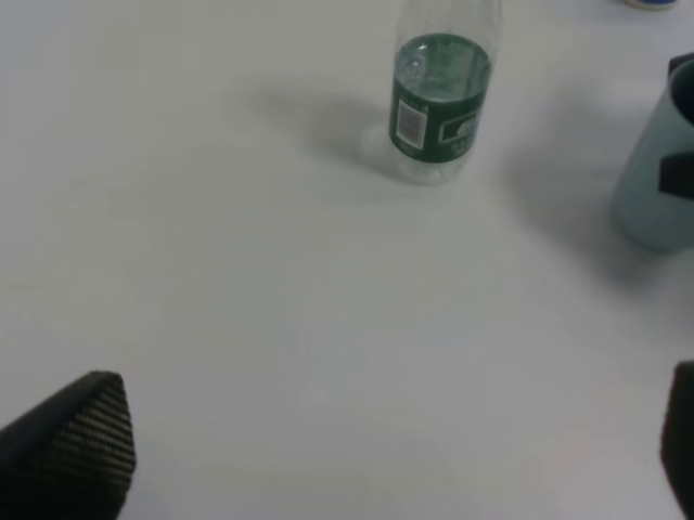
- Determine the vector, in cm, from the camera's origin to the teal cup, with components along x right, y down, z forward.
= (16.0, -3.6, 35.2)
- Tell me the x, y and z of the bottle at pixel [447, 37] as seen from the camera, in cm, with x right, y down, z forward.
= (4.6, -11.1, 32.5)
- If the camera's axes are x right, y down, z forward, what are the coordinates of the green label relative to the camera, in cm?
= (4.4, -9.7, 33.1)
